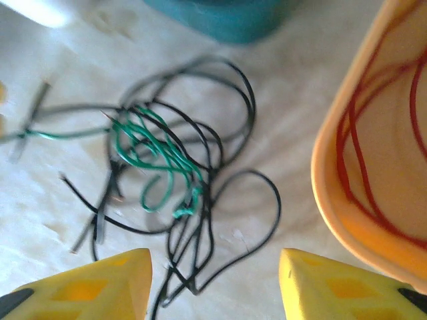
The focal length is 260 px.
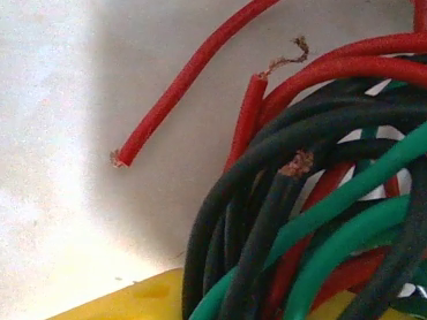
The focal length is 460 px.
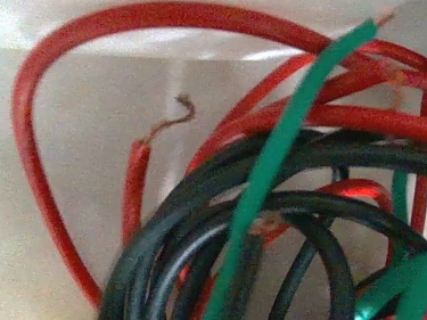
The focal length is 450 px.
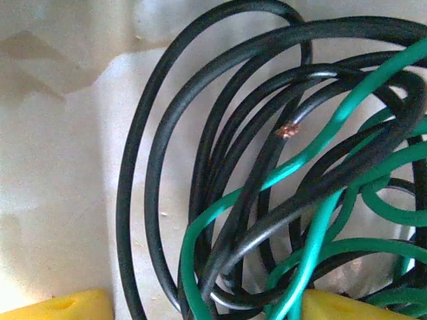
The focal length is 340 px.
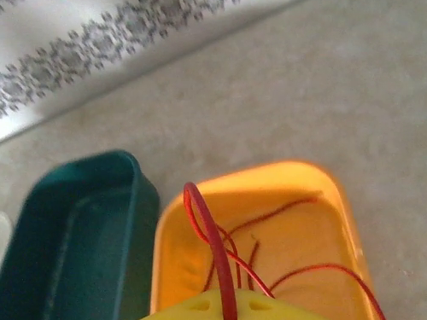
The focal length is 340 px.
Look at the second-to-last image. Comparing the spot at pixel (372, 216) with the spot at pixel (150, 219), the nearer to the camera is the spot at pixel (150, 219).
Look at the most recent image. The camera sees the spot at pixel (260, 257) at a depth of 12.2 in.
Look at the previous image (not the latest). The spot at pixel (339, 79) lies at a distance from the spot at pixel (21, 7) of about 3.3 in.
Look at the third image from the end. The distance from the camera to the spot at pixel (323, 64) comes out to 2.9 in.
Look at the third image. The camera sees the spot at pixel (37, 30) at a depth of 3.8 in.
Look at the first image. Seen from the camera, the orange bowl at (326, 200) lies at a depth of 5.0 in.
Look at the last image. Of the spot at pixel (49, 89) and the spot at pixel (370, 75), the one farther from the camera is the spot at pixel (49, 89).
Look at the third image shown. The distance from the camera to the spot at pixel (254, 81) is 4.2 in.
